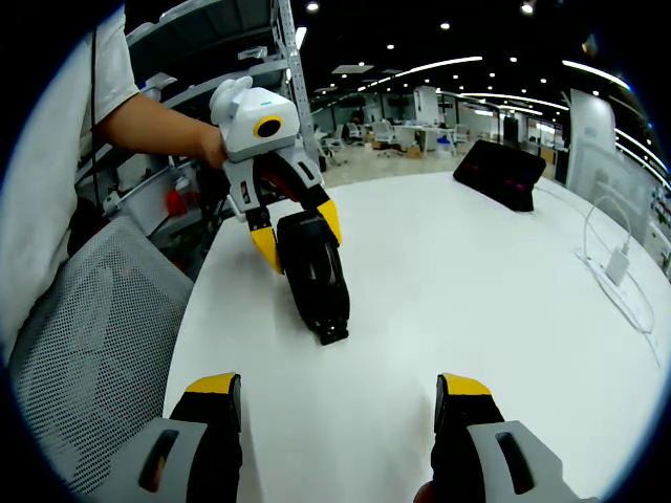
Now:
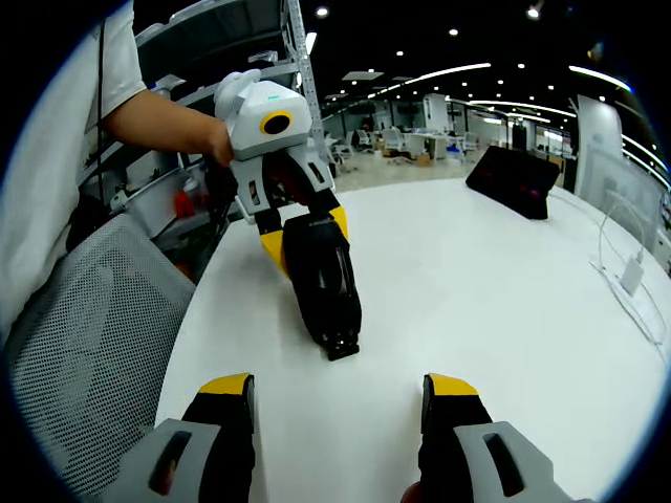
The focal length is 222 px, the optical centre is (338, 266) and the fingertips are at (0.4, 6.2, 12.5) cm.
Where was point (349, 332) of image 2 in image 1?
[339, 319]
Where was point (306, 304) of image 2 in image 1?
[299, 294]
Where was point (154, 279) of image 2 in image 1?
[154, 278]
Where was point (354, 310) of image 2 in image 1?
[343, 298]
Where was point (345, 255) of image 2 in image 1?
[333, 249]
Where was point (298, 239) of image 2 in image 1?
[291, 236]
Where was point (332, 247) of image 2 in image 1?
[321, 243]
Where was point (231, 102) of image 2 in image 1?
[226, 107]
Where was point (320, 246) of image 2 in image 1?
[309, 241]
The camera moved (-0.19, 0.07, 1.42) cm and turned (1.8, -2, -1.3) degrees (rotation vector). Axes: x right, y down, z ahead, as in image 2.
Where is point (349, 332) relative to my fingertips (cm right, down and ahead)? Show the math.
In image 1: (339, 319)
Lens distortion: small
With the camera's turn undone = (339, 319) rotated by (-1.8, 2, 1.3) degrees = (345, 327)
Shift in y = 327 - 332 = -5 px, too small to triangulate
Estimated depth ~ 15.7 cm
Right of the camera = (x - centre x) * depth / focal length = (349 - 338) * 15.7 / 222 = 0.8 cm
Down from the camera = (y - centre y) * depth / focal length = (332 - 266) * 15.7 / 222 = 4.7 cm
From the fingertips = (right, down, depth) - fingertips = (0.8, 4.7, 15.7) - (0.4, 6.2, 12.5) = (0.4, -1.5, 3.2) cm
Is that point where the fingertips would close? no
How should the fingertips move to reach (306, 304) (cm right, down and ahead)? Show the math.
In image 1: (299, 294)
Lens distortion: small
With the camera's turn undone = (299, 294) rotated by (-1.8, 2, 1.3) degrees = (306, 300)
Shift in y = 300 - 304 = -4 px, too small to triangulate
Estimated depth ~ 15.6 cm
Right of the camera = (x - centre x) * depth / focal length = (306 - 338) * 15.6 / 222 = -2.2 cm
Down from the camera = (y - centre y) * depth / focal length = (304 - 266) * 15.6 / 222 = 2.7 cm
From the fingertips = (right, down, depth) - fingertips = (-2.2, 2.7, 15.6) - (0.4, 6.2, 12.5) = (-2.6, -3.5, 3.1) cm
Is that point where the fingertips would close? no
